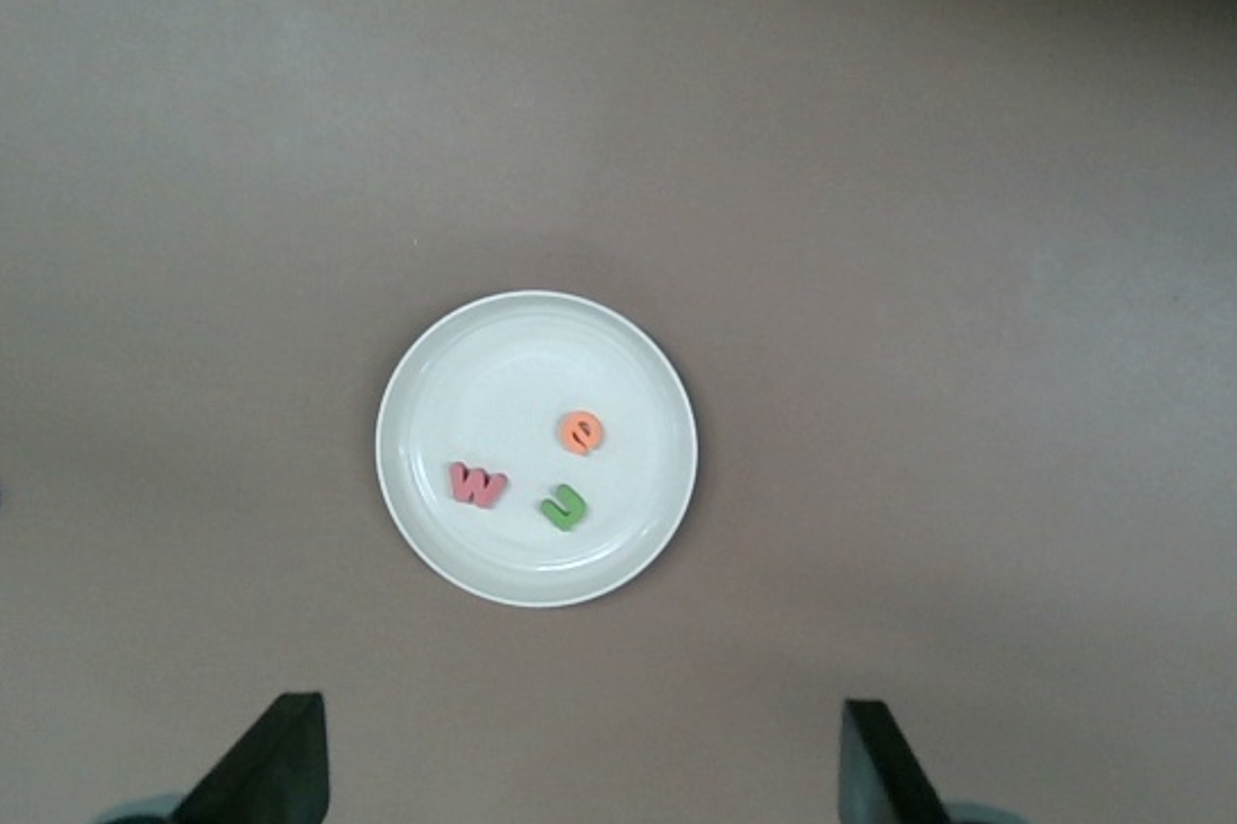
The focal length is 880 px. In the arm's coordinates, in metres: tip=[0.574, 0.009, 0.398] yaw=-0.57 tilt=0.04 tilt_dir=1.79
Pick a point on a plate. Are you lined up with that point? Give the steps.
Plate: pixel (485, 390)
Spot straight below the gripper: (642, 437)
Gap right in the image ≈ -0.099 m
Gap up in the image ≈ 0.032 m
Image right, in the arm's axes = (cos(yaw), sin(yaw)) = (cos(-0.57), sin(-0.57)) = (0.842, -0.540)
Image up, in the arm's axes = (-sin(yaw), cos(yaw)) = (0.540, 0.842)
Move = gap right * image right + gap up * image up = -0.099 * (0.842, -0.540) + 0.032 * (0.540, 0.842) = (-0.066, 0.080) m
Target = tip + move = (0.574, 0.009) + (-0.066, 0.080) = (0.508, 0.089) m
Distance to move = sqrt((-0.066)^2 + 0.080^2) = 0.104 m
Lined up (within 0.02 m)? 0.104 >= 0.02, so no
